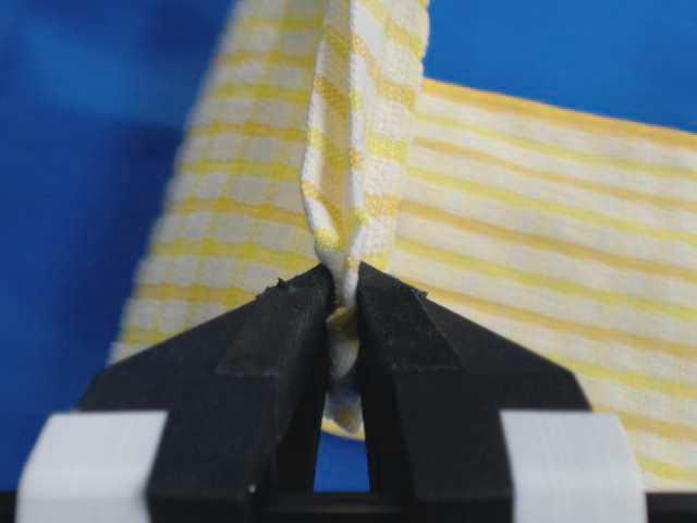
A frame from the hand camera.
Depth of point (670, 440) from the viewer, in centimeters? 21.4
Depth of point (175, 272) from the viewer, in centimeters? 22.4
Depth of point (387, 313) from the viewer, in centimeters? 11.2
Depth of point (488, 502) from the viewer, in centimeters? 6.8
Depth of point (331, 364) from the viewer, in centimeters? 13.1
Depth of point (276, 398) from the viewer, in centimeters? 8.5
